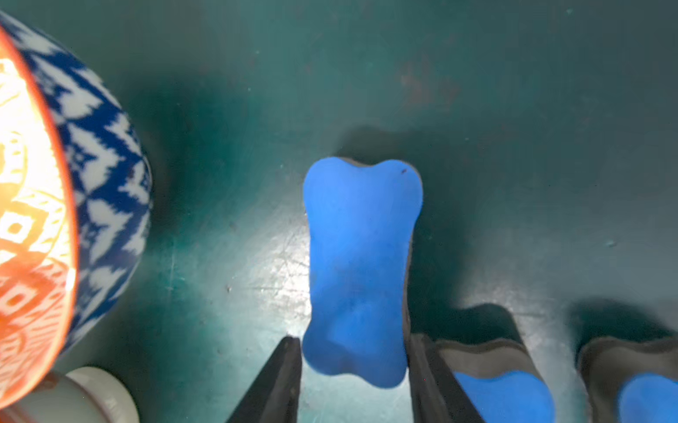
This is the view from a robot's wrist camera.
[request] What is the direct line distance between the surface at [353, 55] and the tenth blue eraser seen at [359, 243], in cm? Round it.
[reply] 6
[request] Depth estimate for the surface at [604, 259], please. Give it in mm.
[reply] 100
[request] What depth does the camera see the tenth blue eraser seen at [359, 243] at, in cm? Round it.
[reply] 9
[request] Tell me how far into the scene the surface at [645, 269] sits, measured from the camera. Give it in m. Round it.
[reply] 0.10
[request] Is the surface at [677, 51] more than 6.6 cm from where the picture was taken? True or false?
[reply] True
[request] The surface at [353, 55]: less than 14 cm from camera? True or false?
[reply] True
